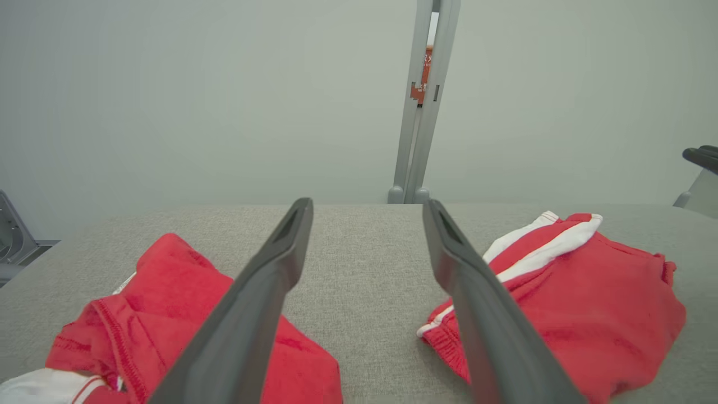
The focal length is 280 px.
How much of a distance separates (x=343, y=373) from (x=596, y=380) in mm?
160

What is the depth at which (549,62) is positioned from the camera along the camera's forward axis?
0.596m

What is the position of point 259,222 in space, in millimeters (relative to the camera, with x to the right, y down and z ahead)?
(-127, 40, 353)

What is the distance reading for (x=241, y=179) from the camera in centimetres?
67.5

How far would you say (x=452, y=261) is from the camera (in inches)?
3.07

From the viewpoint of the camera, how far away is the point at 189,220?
355 millimetres

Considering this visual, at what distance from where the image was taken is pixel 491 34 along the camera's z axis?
0.559 metres

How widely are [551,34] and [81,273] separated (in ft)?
2.847

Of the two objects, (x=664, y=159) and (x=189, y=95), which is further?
(x=664, y=159)

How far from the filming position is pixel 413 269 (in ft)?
0.942

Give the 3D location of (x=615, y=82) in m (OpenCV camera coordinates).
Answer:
(0.618, -0.262, 0.632)

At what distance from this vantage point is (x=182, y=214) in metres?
0.373

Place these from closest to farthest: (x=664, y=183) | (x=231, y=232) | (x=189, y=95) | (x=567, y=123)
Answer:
(x=231, y=232)
(x=189, y=95)
(x=567, y=123)
(x=664, y=183)

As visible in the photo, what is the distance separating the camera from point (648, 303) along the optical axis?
227 millimetres

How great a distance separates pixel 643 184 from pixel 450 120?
2.272 feet

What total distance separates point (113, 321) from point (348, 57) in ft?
1.813

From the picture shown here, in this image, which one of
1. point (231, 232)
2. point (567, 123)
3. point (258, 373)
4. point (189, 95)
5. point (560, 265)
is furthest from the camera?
point (567, 123)

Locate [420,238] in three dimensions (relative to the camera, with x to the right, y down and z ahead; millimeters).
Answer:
(76, 57, 337)

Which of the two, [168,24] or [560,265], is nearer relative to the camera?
[560,265]

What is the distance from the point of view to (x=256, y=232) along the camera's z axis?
0.332 metres

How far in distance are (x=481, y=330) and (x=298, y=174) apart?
0.649 m

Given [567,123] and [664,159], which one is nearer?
[567,123]

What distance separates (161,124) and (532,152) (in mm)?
891
